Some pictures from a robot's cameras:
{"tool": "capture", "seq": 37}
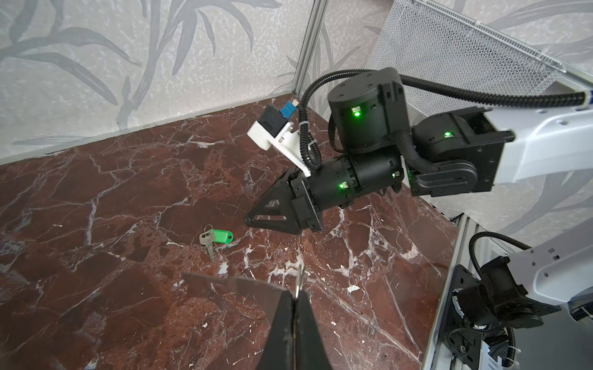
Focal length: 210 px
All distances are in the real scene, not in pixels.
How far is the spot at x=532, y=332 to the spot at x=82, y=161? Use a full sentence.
From the spot at x=532, y=332 to the spot at x=82, y=161 it is 0.99 metres.

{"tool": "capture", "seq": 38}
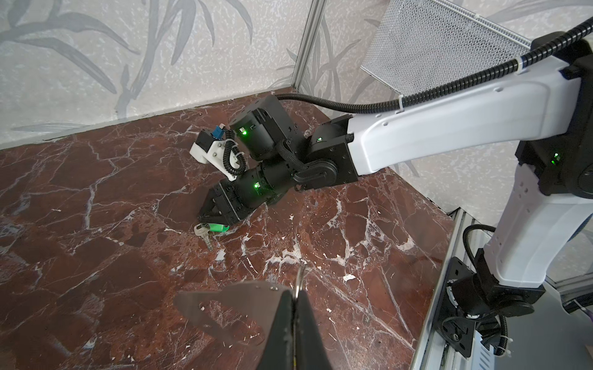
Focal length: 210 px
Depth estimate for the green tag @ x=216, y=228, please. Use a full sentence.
The range from the camera to the green tag @ x=216, y=228 is 0.38 metres.

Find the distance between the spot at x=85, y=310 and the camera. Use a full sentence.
By my estimate, the spot at x=85, y=310 is 0.27 metres from the camera.

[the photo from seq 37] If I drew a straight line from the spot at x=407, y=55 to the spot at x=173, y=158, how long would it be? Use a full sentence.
The distance of the spot at x=407, y=55 from the spot at x=173, y=158 is about 0.66 metres.

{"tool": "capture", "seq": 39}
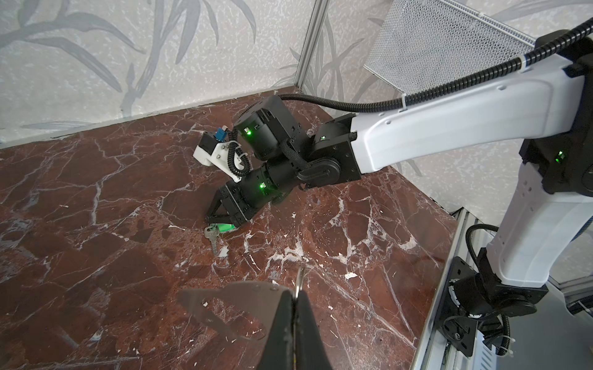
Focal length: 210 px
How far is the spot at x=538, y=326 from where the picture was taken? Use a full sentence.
The z-distance from the camera to the spot at x=538, y=326 is 0.47 metres.

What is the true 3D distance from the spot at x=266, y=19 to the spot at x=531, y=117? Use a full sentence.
The spot at x=531, y=117 lies at a distance from the spot at x=266, y=19 of about 0.65 metres.

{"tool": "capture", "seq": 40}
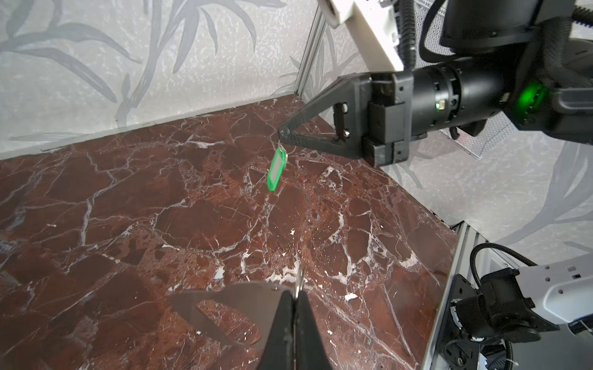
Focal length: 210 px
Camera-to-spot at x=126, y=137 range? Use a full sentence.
The z-distance from the camera to the spot at x=126, y=137 is 0.45 metres.

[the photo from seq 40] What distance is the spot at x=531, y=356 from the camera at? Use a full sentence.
The range from the camera to the spot at x=531, y=356 is 0.43 metres.

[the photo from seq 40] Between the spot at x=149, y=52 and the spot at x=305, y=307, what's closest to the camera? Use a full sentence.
Between the spot at x=305, y=307 and the spot at x=149, y=52, the nearer to the camera turns out to be the spot at x=305, y=307.

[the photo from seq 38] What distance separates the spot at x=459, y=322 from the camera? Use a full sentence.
The spot at x=459, y=322 is at a depth of 0.40 metres.

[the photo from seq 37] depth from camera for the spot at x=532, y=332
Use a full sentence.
Seen from the camera, the spot at x=532, y=332 lies at a depth of 0.46 metres.

